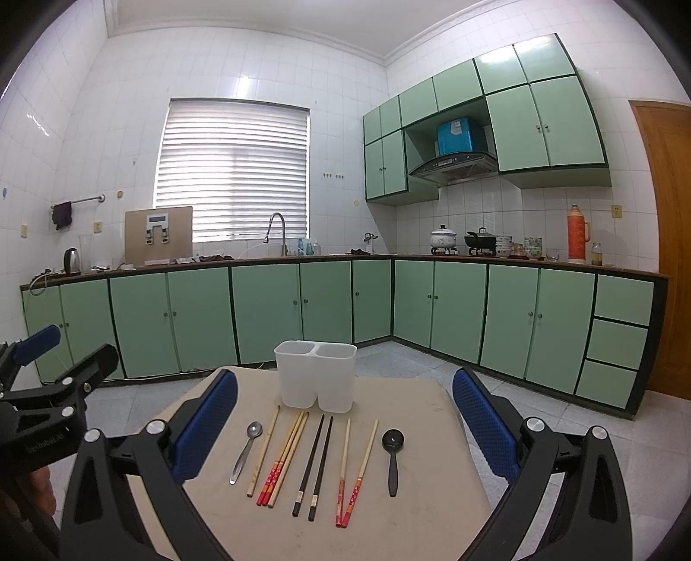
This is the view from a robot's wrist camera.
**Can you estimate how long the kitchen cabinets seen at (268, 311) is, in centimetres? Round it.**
67 cm end to end.

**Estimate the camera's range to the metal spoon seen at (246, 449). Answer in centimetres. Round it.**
The depth is 35 cm.

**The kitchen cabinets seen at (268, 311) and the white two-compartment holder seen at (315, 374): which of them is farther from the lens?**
the kitchen cabinets

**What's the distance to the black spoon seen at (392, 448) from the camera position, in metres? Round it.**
Around 0.35 m.

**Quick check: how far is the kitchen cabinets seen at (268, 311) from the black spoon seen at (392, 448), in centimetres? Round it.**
The distance is about 154 cm.

